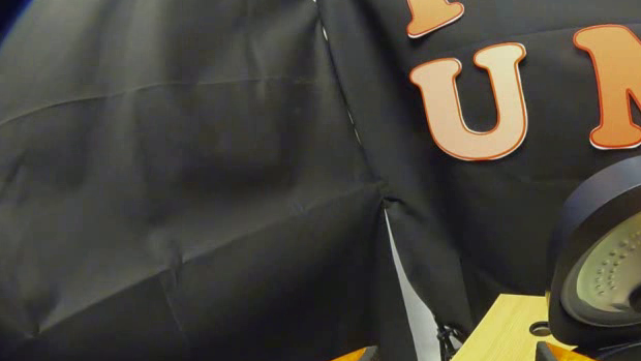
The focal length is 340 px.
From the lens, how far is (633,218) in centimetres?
15.8

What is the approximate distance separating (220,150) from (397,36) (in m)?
0.60

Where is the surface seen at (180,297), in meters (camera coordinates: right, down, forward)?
(-0.306, 0.244, 0.596)

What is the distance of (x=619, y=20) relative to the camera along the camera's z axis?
388 mm

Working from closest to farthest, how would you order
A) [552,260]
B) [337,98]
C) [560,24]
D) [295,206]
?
[552,260]
[560,24]
[295,206]
[337,98]

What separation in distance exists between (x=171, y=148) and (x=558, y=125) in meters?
0.83

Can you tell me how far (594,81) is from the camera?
0.47 meters

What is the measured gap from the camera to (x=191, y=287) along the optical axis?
617mm

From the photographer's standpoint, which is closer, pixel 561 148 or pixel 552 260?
pixel 552 260

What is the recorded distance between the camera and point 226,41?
79.7 centimetres

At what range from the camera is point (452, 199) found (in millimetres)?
900

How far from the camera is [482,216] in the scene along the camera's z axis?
2.636ft

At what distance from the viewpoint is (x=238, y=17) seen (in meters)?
0.83

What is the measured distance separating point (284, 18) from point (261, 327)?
981mm

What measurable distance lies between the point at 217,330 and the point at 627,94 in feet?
3.32

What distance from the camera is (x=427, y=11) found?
2.538 ft

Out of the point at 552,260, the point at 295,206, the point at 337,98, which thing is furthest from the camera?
the point at 337,98

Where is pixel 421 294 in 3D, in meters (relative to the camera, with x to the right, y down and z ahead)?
(0.337, 0.458, 1.060)

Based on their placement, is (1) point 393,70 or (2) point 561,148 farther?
(1) point 393,70

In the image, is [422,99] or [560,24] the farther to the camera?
[422,99]

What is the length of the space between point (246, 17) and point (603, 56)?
0.92 meters

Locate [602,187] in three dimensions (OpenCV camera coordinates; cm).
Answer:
(18.8, 0.1, 16.4)

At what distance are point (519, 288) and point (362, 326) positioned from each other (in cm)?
48.5
